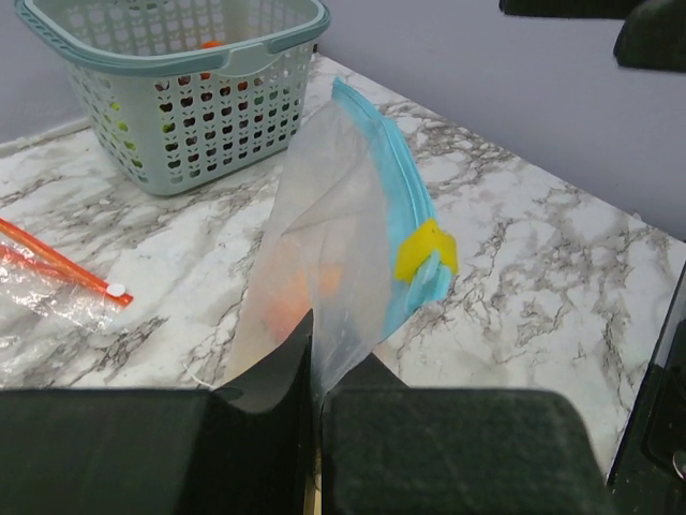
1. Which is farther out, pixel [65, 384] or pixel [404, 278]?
pixel [65, 384]
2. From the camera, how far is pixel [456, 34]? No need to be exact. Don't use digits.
sixty-six centimetres
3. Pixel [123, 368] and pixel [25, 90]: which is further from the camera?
pixel [25, 90]
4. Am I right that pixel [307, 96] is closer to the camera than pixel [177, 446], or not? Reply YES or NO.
NO
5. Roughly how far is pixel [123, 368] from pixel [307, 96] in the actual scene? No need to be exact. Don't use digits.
fifty-two centimetres
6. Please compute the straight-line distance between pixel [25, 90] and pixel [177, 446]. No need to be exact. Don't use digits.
sixty-six centimetres
